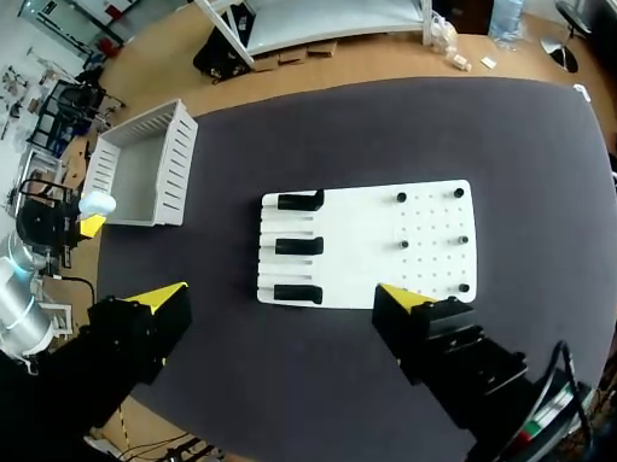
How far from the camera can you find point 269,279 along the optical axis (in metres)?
0.354

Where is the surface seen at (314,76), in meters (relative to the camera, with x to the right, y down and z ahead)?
(0.047, -0.862, 1.247)

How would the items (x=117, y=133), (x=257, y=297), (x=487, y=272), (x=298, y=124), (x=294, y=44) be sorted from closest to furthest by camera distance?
(x=487, y=272)
(x=257, y=297)
(x=298, y=124)
(x=117, y=133)
(x=294, y=44)

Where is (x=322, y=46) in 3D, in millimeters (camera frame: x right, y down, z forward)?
(108, -1087, 1227)

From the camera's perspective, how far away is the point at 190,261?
0.408 metres

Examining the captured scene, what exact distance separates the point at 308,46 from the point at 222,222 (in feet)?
4.604

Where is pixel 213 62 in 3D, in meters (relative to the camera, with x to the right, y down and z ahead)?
(-0.622, -1.107, 1.330)

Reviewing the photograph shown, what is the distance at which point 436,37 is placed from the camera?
3.189ft

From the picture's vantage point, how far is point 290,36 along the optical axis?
46.05 inches

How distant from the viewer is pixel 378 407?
0.288 m

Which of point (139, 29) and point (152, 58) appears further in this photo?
point (139, 29)

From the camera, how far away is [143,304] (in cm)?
7.4

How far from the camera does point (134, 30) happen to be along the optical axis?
2245mm

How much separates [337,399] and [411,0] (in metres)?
1.835

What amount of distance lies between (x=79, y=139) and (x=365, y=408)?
3294 millimetres

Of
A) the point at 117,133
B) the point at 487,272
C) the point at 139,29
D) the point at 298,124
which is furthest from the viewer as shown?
the point at 139,29

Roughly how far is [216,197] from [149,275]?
0.222 meters

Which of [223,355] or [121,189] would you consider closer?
[223,355]

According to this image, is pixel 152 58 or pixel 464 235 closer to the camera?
pixel 464 235

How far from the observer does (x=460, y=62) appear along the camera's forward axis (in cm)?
97.2

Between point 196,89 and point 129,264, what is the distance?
1612 mm

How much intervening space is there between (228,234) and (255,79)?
138.5cm

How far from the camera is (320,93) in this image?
0.383 m
